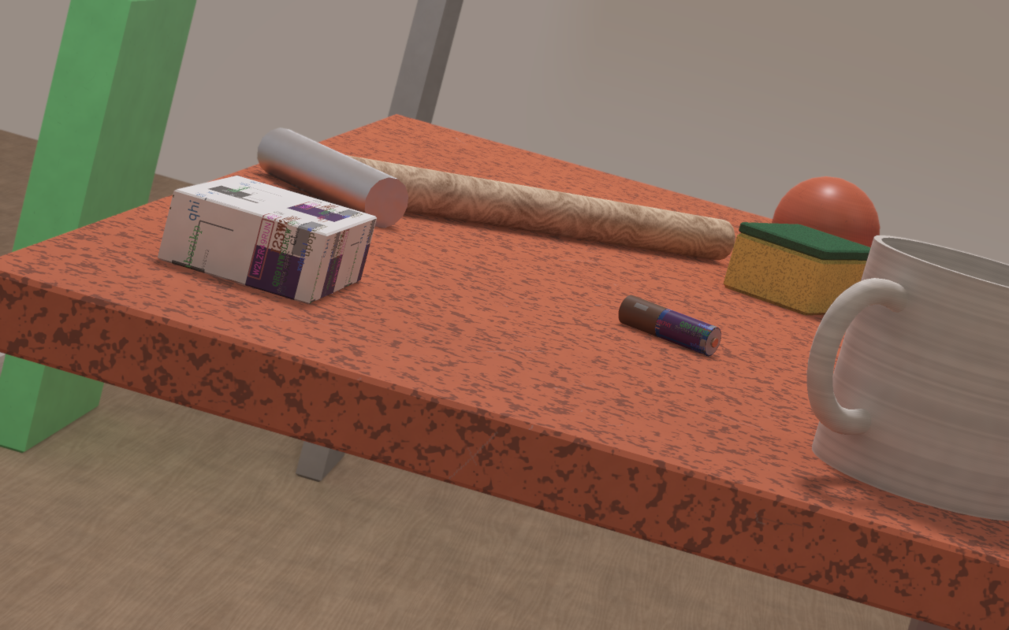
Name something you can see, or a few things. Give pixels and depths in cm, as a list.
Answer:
- box (266, 238): 96.7 cm
- hammer (483, 200): 131.2 cm

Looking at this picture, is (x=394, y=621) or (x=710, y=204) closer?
(x=710, y=204)

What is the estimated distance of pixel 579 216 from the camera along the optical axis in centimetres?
135.6

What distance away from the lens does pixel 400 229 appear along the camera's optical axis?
1.23 m

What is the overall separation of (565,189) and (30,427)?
5.544 ft

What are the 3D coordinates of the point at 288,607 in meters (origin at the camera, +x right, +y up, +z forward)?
(-0.257, -0.348, 2.815)

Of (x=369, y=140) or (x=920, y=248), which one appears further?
(x=369, y=140)

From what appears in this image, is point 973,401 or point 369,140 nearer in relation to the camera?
point 973,401

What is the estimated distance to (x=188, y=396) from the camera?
87.1 cm

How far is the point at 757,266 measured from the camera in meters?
1.33

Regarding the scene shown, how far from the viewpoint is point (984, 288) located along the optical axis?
890 mm

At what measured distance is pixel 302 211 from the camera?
1003 mm

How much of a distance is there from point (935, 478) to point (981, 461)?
0.060ft

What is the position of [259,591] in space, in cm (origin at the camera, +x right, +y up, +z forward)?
(-29.4, -33.3, 284.5)

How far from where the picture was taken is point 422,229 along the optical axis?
1254 millimetres

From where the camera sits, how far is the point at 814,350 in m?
0.89

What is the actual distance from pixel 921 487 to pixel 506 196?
46.7 cm

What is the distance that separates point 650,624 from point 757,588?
37.2 centimetres
